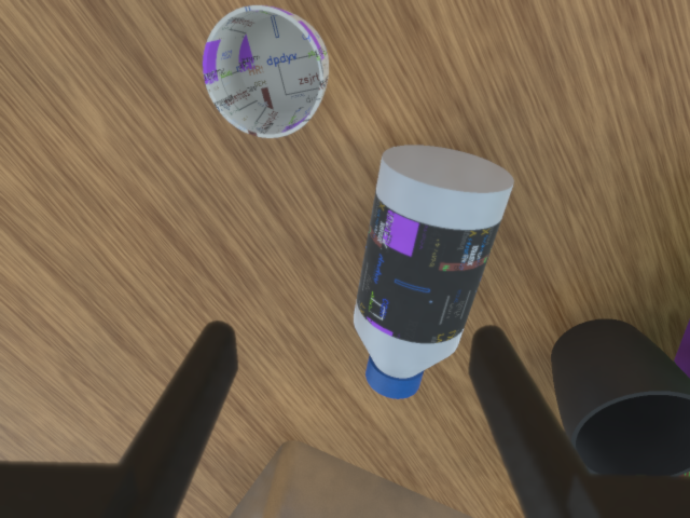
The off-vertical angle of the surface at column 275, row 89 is 90°.
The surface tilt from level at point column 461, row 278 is 31°.
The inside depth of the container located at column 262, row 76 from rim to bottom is 0.030m.
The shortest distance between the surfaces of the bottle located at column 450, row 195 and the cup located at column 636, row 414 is 0.058m.
